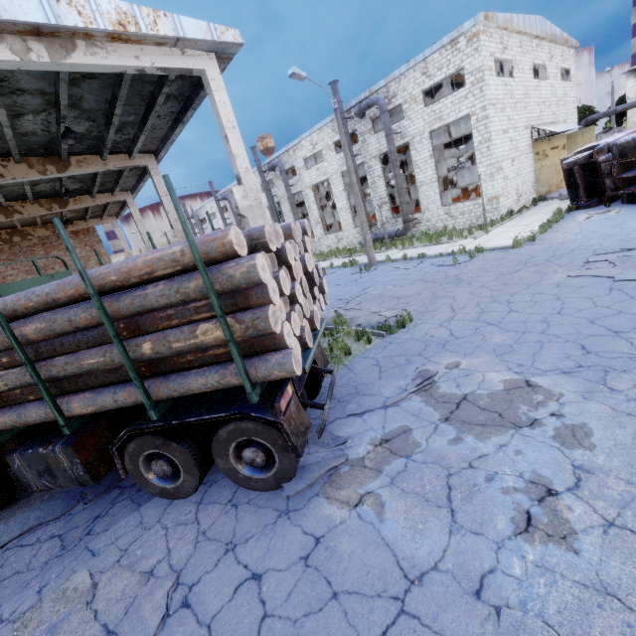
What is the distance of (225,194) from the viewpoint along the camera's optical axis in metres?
43.8

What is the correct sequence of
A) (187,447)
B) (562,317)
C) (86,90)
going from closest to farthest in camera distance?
(187,447)
(562,317)
(86,90)

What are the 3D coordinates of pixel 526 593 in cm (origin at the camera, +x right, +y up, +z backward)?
(179, -237, -273)

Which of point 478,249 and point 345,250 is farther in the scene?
point 345,250

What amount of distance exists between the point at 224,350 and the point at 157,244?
65.8m

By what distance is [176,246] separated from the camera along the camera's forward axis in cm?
340

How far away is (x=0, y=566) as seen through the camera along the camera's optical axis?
15.7 feet

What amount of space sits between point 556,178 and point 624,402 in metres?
27.1

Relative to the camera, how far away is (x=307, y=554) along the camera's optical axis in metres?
3.61

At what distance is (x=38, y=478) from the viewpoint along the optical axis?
504cm

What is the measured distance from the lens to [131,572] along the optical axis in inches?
156

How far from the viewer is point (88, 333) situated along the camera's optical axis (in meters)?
4.16

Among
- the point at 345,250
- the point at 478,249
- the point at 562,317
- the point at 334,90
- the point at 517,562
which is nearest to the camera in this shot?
the point at 517,562

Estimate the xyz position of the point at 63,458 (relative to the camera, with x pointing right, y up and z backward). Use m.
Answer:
(-3.82, -2.11, -4.76)

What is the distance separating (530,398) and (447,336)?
289cm

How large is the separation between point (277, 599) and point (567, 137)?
35.8 meters

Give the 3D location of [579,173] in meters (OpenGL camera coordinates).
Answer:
(13.78, 7.61, -16.73)

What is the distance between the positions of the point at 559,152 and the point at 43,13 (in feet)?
98.9

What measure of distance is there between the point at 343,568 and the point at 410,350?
499 cm

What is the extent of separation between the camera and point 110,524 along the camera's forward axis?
496 centimetres

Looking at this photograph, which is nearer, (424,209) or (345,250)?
(424,209)

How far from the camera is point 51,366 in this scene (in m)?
4.21
